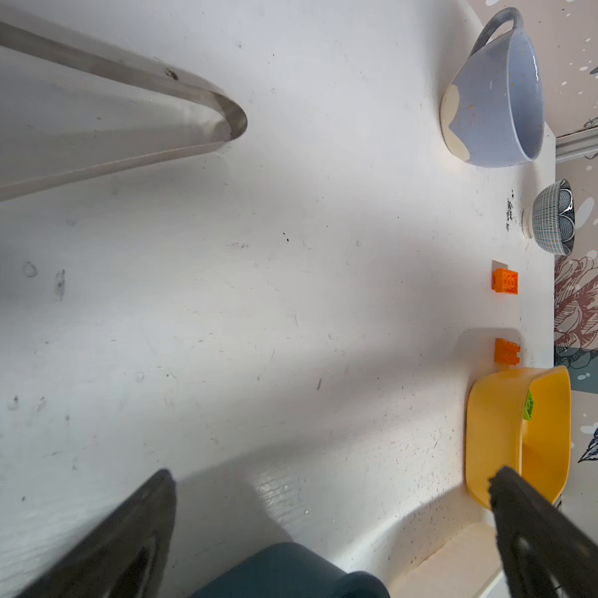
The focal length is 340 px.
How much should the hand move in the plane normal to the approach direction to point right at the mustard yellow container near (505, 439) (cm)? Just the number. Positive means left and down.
[-18.6, 20.4]
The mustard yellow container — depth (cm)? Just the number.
35.8
